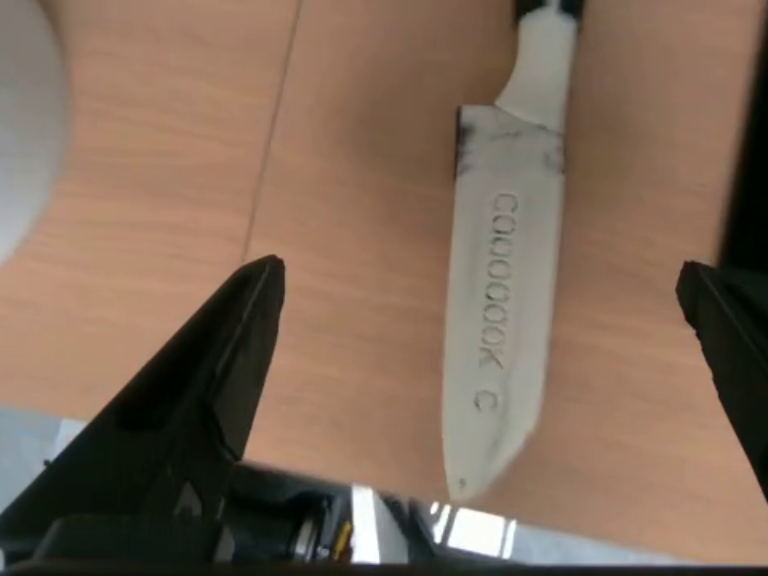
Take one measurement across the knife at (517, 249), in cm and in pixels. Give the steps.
Real span: about 4.3 cm
Opposite edges: (451, 243), (558, 254)
Span in pixels = sqrt((558 - 451)^2 + (254 - 243)^2) = 108 px
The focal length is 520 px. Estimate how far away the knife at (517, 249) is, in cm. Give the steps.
Depth = focal length * real span / span in pixels = 520 * 4.3 / 108 = 20.7 cm
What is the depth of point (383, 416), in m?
0.215
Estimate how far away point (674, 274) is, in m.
0.214
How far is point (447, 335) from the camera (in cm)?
20.6
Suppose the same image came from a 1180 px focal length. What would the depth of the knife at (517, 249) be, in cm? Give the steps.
Depth = focal length * real span / span in pixels = 1180 * 4.3 / 108 = 47.0 cm
